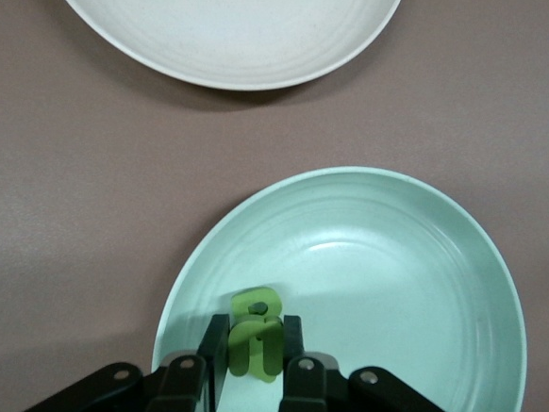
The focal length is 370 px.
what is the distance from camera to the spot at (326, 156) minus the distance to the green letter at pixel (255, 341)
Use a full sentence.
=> The spot at (326, 156) sits deeper in the scene than the green letter at pixel (255, 341), by 0.053 meters.
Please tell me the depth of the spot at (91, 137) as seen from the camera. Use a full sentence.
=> The photo places the spot at (91, 137) at a depth of 0.191 meters.
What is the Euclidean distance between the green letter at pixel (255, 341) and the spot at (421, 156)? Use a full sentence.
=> The actual distance between the green letter at pixel (255, 341) and the spot at (421, 156) is close to 0.148 meters.
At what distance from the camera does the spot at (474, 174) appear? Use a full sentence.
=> Measured from the camera, the spot at (474, 174) is 0.230 meters away.
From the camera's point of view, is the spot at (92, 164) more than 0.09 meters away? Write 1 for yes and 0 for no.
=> 1
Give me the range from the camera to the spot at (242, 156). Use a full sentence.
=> From where the picture was taken, the spot at (242, 156) is about 0.204 meters away.
